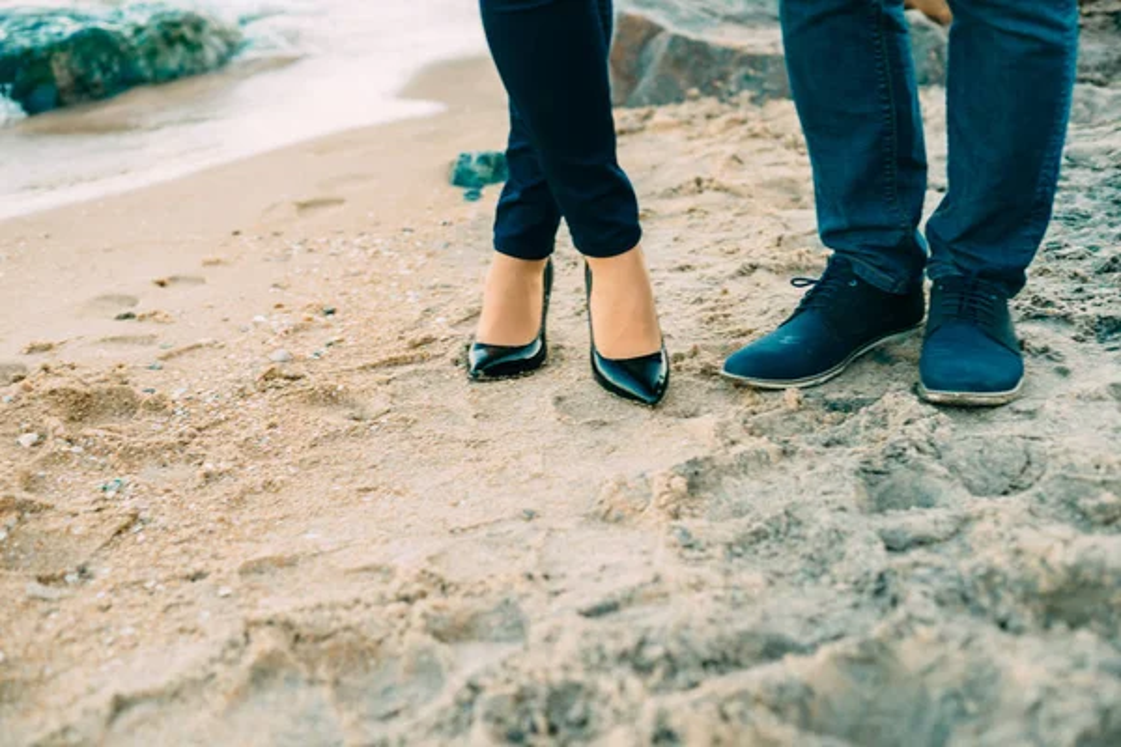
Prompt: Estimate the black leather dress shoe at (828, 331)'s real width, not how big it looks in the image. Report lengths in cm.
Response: 11.0cm

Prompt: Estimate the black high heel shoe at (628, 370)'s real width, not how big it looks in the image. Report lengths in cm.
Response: 8.1cm

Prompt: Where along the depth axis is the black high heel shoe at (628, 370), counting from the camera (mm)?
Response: 1718mm

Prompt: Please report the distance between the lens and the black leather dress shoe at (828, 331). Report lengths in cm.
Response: 171.5cm

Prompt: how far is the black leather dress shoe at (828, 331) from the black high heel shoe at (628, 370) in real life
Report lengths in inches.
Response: 8.9in

